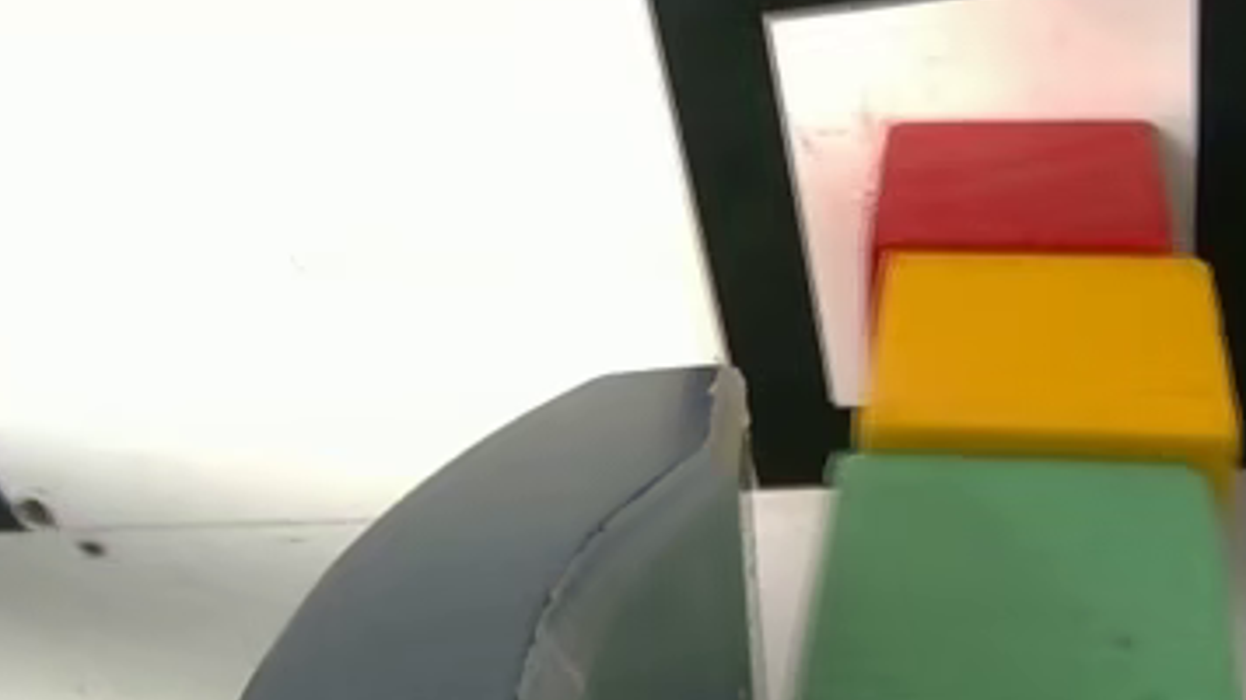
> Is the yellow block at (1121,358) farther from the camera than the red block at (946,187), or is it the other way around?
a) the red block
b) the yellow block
a
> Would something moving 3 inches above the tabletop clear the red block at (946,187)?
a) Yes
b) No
a
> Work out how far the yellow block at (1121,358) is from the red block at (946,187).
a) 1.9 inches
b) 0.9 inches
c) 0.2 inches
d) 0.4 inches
a
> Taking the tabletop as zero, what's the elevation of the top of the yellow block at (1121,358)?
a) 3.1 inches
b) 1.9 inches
a
